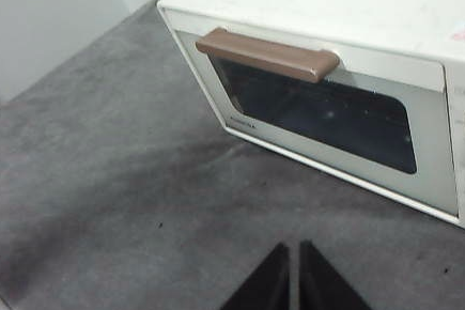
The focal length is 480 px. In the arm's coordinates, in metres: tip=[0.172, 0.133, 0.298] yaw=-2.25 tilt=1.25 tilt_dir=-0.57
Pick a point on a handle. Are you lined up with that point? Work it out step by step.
Handle: at (281, 59)
Going straight down, the gripper lands: below the picture
Offset right in the picture ~ -0.033 m
Offset up in the picture ~ 0.238 m
Picture right, in the arm's axes = (cos(yaw), sin(yaw)) = (cos(-2.25), sin(-2.25)) = (-0.628, -0.778)
Picture up, in the arm's axes = (-sin(yaw), cos(yaw)) = (0.778, -0.628)
Move = offset right * picture right + offset up * picture up = -0.033 * (-0.628, -0.778) + 0.238 * (0.778, -0.628) = (0.206, -0.124) m
Goal = tip + move = (0.172, 0.133) + (0.206, -0.124) = (0.378, 0.009) m
Length of the move = sqrt(0.206**2 + (-0.124)**2) = 0.240 m
Lined up (within 0.02 m)? 0.240 >= 0.02, so no
